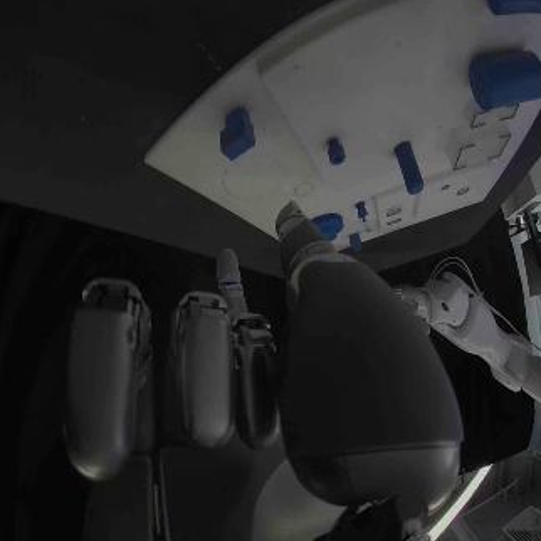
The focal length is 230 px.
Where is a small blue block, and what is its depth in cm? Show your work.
Pixel: (237, 136)
Edge pixels: (237, 108), (237, 157)
Apparent size = 157 − 108 = 49 px
Actual size ≈ 2.9 cm
Distance = focal length × actual size ÷ apparent size = 230 × 2.9 ÷ 49 = 13.6 cm
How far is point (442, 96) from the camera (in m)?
0.135
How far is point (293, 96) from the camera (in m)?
0.125
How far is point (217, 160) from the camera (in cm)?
18.4
